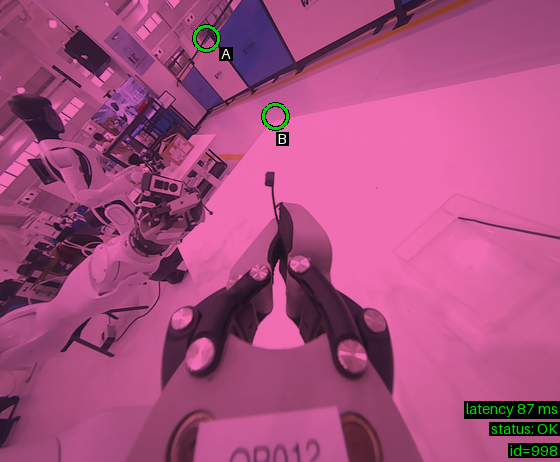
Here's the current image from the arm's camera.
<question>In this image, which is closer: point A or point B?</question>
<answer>Point B.</answer>
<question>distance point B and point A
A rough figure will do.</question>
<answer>Around 2.1 m.</answer>
